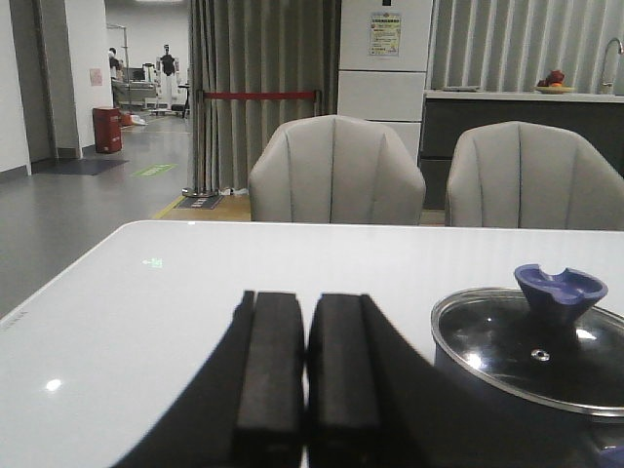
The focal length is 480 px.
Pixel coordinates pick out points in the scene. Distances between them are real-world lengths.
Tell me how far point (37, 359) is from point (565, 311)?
0.465 metres

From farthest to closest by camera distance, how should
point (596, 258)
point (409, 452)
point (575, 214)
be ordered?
point (575, 214)
point (596, 258)
point (409, 452)

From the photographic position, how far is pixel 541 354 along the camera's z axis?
321 mm

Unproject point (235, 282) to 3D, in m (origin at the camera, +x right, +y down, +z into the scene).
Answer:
(-0.105, 0.095, 0.651)

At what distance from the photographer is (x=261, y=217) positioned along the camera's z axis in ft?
4.245

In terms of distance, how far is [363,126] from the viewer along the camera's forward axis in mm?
1398

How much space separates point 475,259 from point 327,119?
0.765m

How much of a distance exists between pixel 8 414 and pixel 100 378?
2.94 inches

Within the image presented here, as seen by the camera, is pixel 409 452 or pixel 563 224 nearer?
pixel 409 452

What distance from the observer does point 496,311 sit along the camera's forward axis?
39.1 centimetres

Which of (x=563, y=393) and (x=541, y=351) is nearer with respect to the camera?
(x=563, y=393)

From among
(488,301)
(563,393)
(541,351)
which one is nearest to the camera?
(563,393)

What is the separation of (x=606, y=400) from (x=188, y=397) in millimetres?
297

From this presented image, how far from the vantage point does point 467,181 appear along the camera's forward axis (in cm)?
127.9

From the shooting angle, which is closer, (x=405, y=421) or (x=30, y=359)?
(x=405, y=421)

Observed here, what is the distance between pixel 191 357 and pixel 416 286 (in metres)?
0.323

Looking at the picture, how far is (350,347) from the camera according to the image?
0.307 feet

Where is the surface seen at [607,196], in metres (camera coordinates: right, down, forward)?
(0.768, -0.041, 1.256)

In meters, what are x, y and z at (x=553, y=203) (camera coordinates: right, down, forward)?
(0.667, -0.025, 1.338)

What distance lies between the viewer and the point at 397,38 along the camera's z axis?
3072 mm

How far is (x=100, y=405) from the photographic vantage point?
1.332 ft

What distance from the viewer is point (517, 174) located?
1.362m

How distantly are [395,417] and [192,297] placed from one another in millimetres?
558
